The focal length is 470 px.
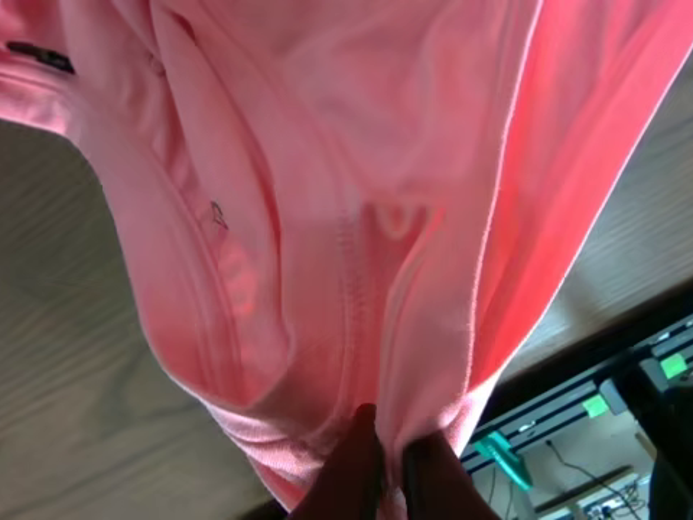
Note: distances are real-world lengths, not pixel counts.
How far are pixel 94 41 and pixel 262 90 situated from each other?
67 millimetres

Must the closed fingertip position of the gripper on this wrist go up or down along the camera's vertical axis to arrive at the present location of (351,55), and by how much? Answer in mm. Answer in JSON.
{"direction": "up", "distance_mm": 120}

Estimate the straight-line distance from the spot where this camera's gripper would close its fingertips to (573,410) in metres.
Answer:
0.310

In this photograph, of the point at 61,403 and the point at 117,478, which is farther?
the point at 117,478

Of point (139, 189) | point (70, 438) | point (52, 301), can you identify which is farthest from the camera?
point (70, 438)

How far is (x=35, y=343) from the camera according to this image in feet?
0.942

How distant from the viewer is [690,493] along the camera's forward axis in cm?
26.5

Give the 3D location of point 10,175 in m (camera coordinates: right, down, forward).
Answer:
(-0.156, -0.039, 0.229)

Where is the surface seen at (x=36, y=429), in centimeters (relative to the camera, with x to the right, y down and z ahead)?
(-20.7, 11.4, 32.9)

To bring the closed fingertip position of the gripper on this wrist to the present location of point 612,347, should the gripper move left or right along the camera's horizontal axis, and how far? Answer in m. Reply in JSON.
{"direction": "right", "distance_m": 0.184}

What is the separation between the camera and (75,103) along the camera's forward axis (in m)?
0.207

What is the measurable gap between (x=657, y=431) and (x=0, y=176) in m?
0.405

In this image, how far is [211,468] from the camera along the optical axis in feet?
1.226

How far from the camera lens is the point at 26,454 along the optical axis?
34.3 cm

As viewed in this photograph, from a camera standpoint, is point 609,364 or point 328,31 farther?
point 609,364

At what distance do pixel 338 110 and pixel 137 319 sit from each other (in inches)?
6.84

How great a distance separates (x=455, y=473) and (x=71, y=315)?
27.4 centimetres

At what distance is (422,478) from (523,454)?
0.355 meters

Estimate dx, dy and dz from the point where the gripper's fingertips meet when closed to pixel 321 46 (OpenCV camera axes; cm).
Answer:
(-1.7, -12.3, 10.2)

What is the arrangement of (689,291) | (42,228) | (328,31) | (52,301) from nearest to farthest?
(328,31), (42,228), (52,301), (689,291)

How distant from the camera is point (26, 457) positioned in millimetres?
345

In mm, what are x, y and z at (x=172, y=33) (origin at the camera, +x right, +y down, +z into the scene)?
(-69, -91, 193)

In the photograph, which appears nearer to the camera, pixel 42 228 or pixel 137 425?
pixel 42 228

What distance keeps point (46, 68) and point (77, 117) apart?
2.1 cm

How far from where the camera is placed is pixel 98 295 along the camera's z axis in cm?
27.1

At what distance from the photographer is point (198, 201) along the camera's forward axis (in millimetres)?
220

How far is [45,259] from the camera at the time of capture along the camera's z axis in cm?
25.6
